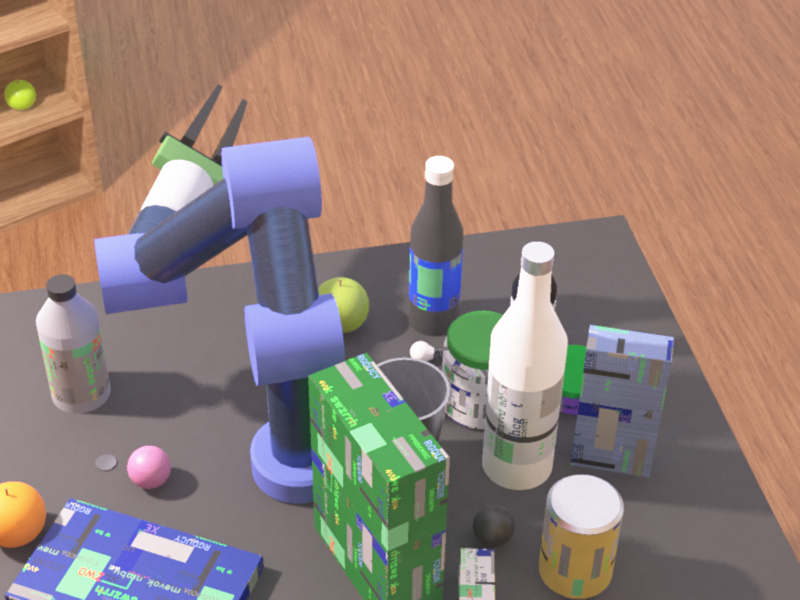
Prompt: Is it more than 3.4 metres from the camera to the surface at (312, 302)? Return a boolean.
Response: False

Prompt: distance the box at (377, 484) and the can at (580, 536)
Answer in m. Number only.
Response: 0.22

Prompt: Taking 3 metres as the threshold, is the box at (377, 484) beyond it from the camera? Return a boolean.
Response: False

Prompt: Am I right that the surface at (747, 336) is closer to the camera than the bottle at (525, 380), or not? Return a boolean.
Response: False

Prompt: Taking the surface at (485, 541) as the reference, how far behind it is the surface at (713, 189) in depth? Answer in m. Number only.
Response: 1.64

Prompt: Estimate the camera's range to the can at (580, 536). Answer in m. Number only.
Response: 1.41

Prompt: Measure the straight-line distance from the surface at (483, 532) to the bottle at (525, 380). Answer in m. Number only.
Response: 0.16

